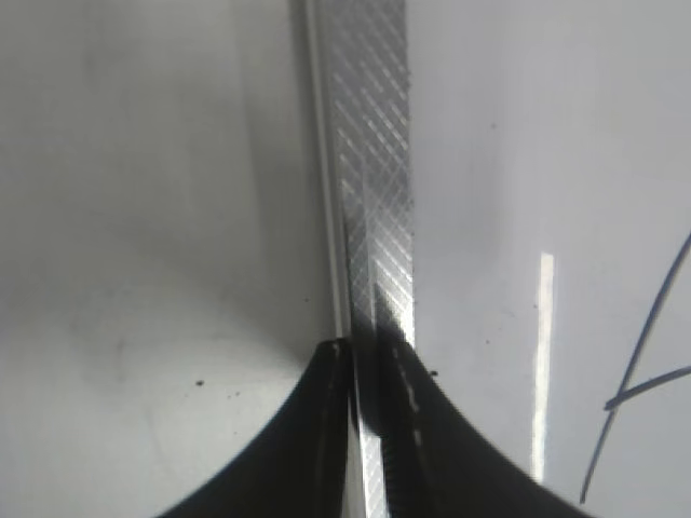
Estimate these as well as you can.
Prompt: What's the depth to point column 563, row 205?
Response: It's roughly 12.1 centimeters from the lens.

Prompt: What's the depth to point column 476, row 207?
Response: It's roughly 11.5 centimeters from the lens.

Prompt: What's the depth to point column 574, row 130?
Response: It's roughly 11.6 centimeters from the lens.

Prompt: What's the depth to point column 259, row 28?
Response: It's roughly 9.6 centimeters from the lens.

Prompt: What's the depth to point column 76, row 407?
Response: It's roughly 11.2 centimeters from the lens.

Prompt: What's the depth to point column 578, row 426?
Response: It's roughly 14.5 centimeters from the lens.

